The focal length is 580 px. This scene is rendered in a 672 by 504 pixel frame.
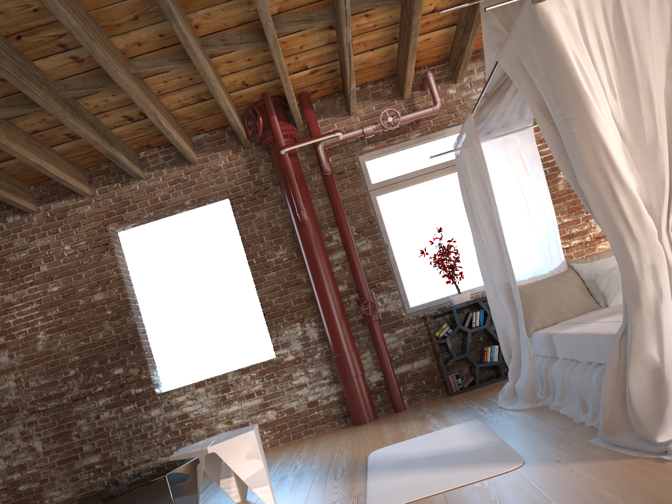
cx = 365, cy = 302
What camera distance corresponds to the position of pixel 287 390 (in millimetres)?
5991

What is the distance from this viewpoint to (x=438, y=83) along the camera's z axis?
6.16 m

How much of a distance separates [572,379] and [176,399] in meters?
4.10

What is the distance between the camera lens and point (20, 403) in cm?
599

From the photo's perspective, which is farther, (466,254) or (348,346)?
(466,254)

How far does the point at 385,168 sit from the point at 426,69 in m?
1.14

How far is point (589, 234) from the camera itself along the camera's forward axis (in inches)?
239

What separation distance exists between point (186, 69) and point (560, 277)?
140 inches

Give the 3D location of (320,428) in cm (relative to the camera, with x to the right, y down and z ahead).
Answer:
(-45, 130, 598)

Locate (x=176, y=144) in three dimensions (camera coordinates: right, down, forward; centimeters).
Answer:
(-182, -151, 557)

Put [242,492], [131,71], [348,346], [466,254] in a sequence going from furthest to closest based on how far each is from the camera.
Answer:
[466,254] > [348,346] > [131,71] > [242,492]

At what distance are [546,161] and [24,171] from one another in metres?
5.32

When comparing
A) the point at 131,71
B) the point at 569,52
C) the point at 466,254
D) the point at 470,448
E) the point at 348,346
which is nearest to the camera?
the point at 569,52

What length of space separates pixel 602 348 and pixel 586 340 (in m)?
0.21

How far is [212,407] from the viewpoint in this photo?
5982 mm

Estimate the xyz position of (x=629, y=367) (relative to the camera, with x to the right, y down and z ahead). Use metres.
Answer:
(1.17, 0.29, 2.56)

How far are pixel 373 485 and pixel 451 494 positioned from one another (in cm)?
66

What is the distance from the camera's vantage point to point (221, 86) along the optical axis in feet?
16.5

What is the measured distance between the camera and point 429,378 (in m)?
6.00

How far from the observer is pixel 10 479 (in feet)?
19.5

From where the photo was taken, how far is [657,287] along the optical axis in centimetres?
251

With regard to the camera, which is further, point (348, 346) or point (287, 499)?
point (348, 346)
